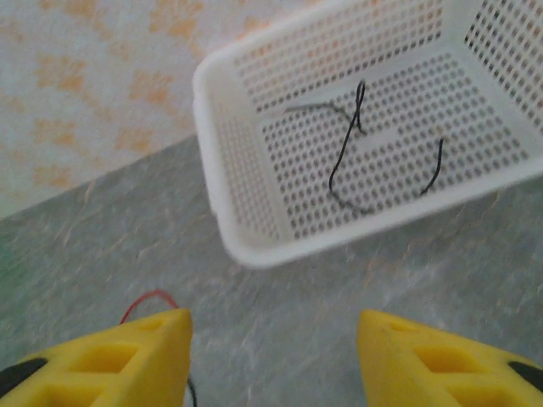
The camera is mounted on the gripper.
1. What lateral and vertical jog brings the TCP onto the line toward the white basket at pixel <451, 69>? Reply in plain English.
8.4 inches to the right and 1.6 inches up in the gripper frame.
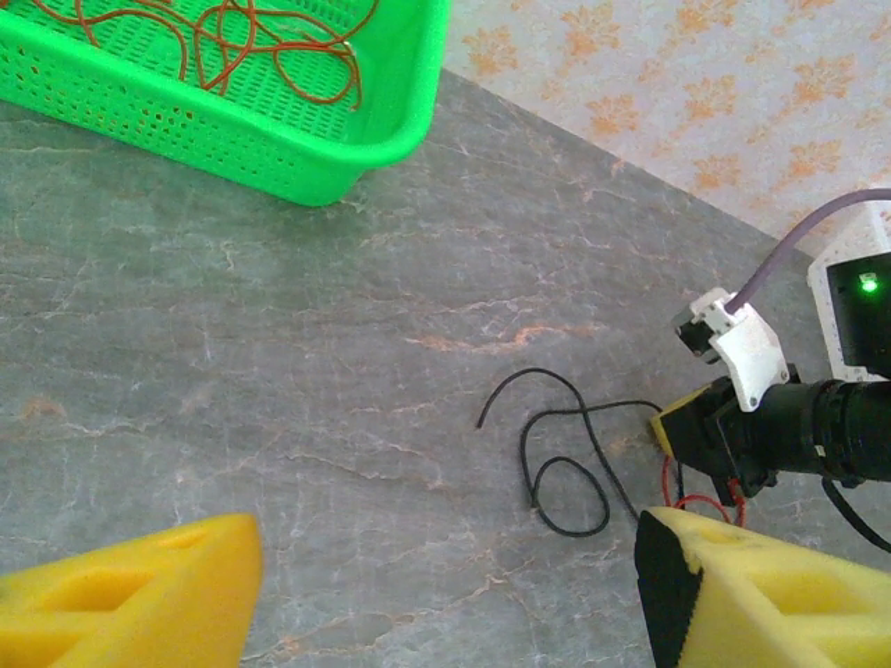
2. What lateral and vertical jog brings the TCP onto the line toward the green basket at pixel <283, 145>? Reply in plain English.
3.7 inches to the left and 1.3 inches up in the gripper frame.
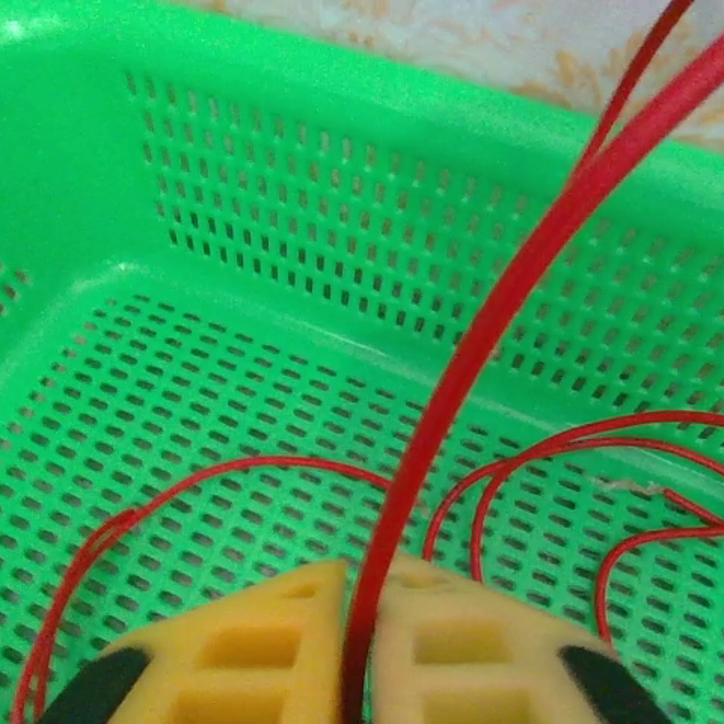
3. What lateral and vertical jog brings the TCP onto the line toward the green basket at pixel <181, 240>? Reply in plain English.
2.7 inches to the left and 0.6 inches up in the gripper frame.
